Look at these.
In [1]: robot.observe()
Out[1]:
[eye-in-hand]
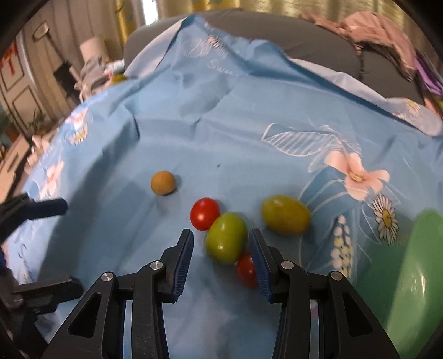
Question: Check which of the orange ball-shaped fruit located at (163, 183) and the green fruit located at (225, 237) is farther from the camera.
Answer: The orange ball-shaped fruit is further away.

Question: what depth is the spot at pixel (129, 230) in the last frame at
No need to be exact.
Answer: 16 centimeters, roughly.

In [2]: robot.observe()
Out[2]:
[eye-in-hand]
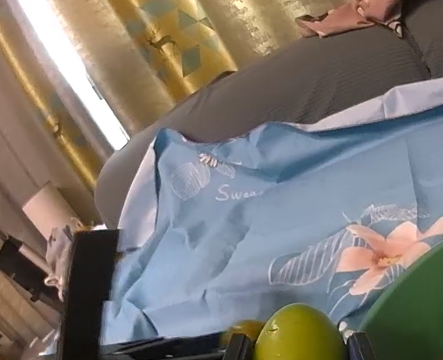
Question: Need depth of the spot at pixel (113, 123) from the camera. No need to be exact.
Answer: 120 centimeters or so.

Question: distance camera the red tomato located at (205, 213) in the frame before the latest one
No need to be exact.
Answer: Looks like 14 centimeters.

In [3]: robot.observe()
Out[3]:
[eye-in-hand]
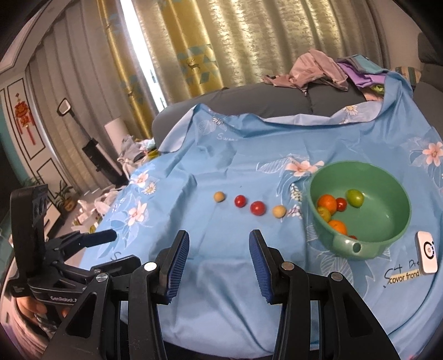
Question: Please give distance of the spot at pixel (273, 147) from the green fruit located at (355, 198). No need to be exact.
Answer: I'd say 34 centimeters.

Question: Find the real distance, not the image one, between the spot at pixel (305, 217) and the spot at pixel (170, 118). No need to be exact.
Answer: Close to 74 centimeters.

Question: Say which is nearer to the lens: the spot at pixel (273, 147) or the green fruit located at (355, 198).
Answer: The green fruit located at (355, 198).

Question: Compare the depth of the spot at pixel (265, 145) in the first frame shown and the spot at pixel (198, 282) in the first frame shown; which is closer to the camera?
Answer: The spot at pixel (198, 282) in the first frame shown is nearer.

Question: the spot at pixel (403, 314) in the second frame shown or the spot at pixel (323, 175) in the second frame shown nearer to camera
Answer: Should be the spot at pixel (403, 314) in the second frame shown.

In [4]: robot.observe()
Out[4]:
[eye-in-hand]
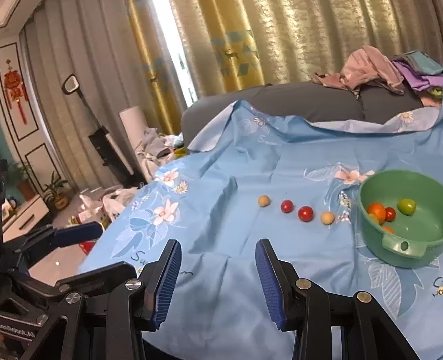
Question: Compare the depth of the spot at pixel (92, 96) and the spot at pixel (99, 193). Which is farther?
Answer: It's the spot at pixel (99, 193).

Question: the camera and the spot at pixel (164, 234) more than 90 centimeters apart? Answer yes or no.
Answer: No

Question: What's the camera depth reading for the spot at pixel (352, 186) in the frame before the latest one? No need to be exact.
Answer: Depth: 29 centimeters.

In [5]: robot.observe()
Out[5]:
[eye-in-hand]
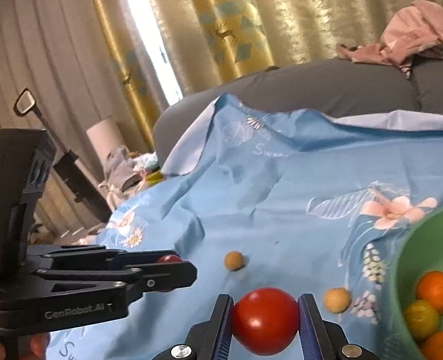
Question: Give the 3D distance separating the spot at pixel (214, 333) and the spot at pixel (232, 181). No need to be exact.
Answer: They're about 47 centimeters apart.

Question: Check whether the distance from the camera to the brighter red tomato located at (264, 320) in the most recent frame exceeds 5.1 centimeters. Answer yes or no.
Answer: Yes

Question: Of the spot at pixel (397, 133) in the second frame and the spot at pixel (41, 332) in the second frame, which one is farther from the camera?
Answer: It's the spot at pixel (41, 332) in the second frame.

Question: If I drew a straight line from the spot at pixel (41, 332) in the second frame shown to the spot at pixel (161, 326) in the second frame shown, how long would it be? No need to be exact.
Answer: 209 centimeters

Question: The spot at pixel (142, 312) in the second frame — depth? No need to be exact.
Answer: About 42 centimeters from the camera.

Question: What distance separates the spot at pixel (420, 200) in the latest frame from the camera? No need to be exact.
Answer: It's roughly 29 centimeters from the lens.

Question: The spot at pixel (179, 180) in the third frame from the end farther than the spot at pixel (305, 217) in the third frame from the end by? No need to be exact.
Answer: About 22 centimeters further away.

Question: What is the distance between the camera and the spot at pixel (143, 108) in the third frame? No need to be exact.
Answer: Depth: 111 centimeters.

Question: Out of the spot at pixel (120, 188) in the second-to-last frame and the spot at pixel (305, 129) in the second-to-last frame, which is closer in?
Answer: It looks like the spot at pixel (305, 129) in the second-to-last frame is nearer.

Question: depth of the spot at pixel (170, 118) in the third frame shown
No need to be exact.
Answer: Somewhere near 76 centimeters.

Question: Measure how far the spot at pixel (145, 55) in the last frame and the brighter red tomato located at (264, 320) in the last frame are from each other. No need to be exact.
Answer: ~124 centimeters

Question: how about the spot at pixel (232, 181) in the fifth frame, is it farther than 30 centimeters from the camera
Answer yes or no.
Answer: Yes

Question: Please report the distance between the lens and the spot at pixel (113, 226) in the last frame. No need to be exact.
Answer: I'd say 59 centimeters.

